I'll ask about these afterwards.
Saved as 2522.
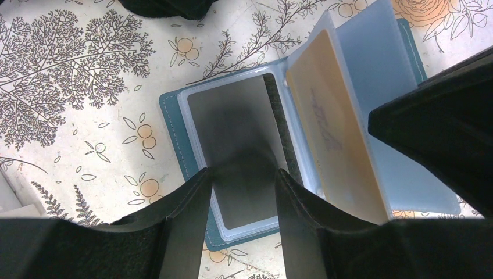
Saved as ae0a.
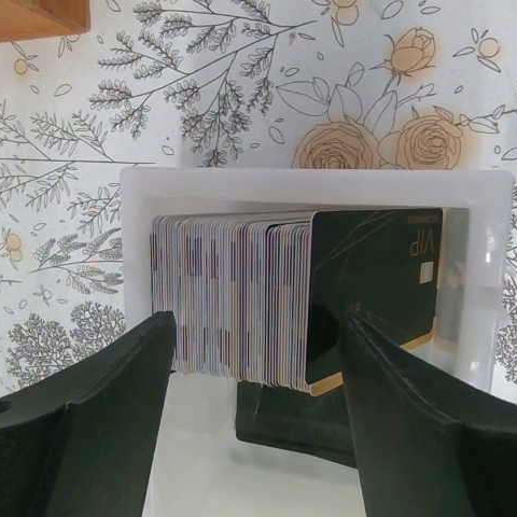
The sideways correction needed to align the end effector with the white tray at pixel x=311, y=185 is 0.6 inches right.
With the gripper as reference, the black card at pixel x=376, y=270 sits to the right.
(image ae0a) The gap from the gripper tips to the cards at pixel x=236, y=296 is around 0.4 inches.
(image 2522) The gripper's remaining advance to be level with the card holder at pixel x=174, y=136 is 0.9 inches.
